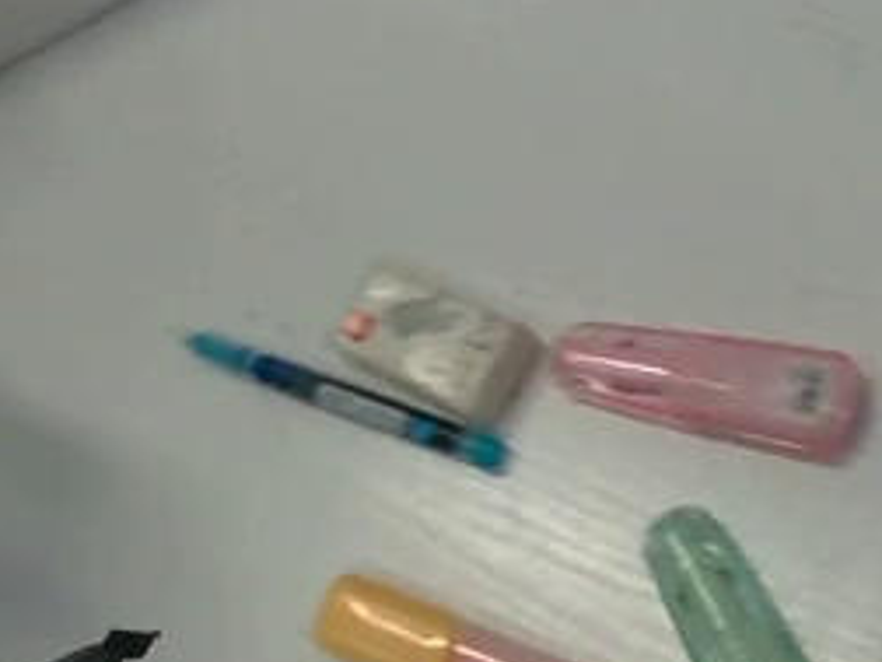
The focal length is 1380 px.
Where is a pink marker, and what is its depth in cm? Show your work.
Location: (785, 397)
Endpoints: (554, 351), (862, 413)
Span in pixels = √((862 - 554)² + (413 - 351)²) = 314 px
Actual span ≈ 8.7 cm
Distance = focal length · actual span / span in pixels = 1380 · 8.7 / 314 = 38.2 cm
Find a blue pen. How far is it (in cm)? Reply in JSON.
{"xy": [365, 411], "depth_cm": 39.7}
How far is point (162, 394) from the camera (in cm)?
43.1
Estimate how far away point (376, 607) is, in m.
0.371
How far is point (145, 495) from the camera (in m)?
0.423
